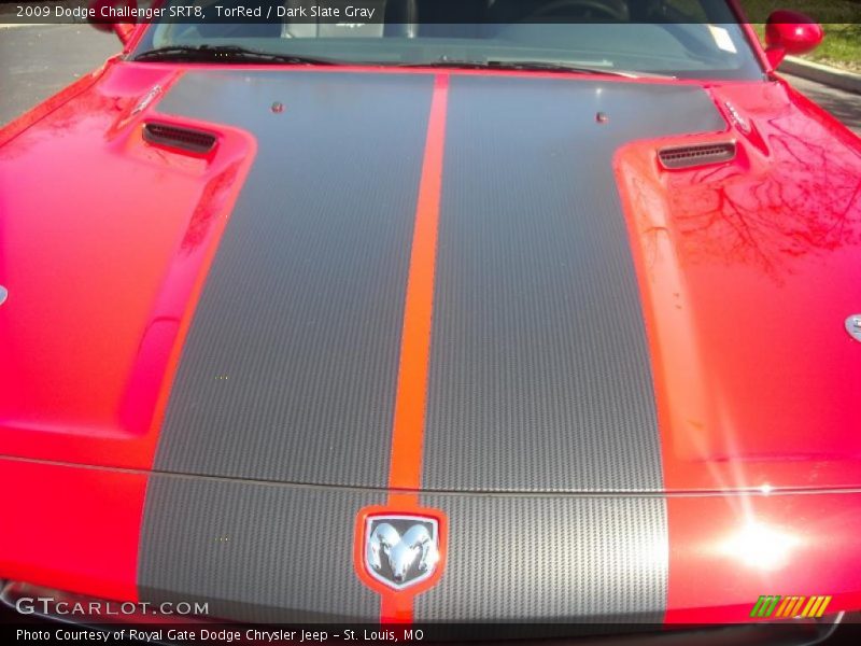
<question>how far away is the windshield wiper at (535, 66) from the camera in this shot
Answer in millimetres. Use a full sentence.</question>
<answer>Looking through the camera, the windshield wiper at (535, 66) is about 3277 mm away.</answer>
